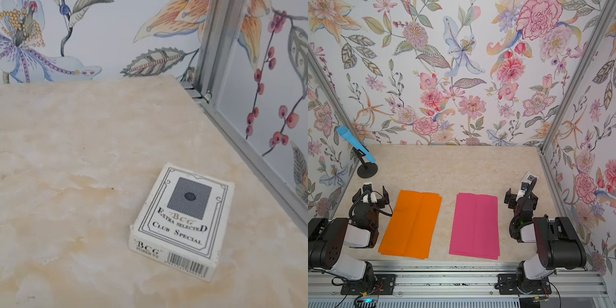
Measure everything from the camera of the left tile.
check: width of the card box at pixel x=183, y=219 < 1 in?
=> Nope
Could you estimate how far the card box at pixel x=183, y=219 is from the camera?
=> 23.8 cm
